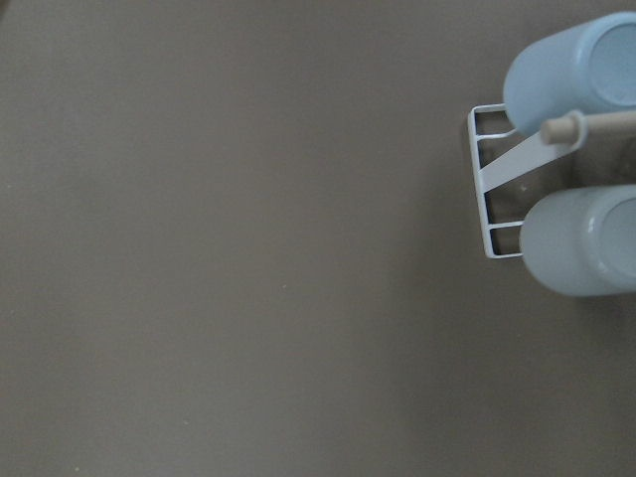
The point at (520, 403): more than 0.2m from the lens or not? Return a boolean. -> true
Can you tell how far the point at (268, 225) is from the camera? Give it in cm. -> I'd say 41.4cm.
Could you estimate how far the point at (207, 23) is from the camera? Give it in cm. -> Its depth is about 42.7cm.
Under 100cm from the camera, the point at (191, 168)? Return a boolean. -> true
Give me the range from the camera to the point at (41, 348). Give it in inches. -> It's roughly 16.6in from the lens.
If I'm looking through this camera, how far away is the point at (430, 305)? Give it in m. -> Estimated at 0.402m.
